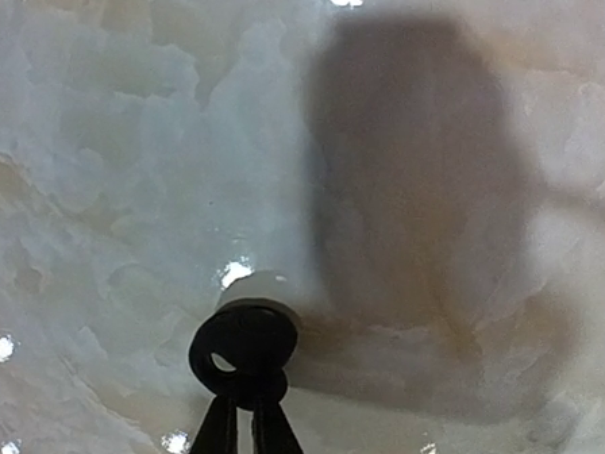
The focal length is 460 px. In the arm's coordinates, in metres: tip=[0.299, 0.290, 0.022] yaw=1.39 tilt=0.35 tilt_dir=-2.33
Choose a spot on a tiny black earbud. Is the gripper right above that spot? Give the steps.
Tiny black earbud: at (243, 353)
Where the gripper would land: (243, 413)
Gap right in the picture: about -0.003 m
Gap up in the picture: about 0.011 m
Picture right, in the arm's axes = (cos(yaw), sin(yaw)) = (cos(1.39), sin(1.39)) = (0.180, 0.984)
Picture up, in the arm's axes = (-sin(yaw), cos(yaw)) = (-0.984, 0.180)
Move = gap right * picture right + gap up * picture up = -0.003 * (0.180, 0.984) + 0.011 * (-0.984, 0.180) = (-0.011, -0.001) m
Goal = tip + move = (0.299, 0.290) + (-0.011, -0.001) = (0.288, 0.289) m
Length of the move = sqrt((-0.011)^2 + (-0.001)^2) = 0.011 m
Lined up (within 0.02 m)? 0.011 < 0.02, so yes
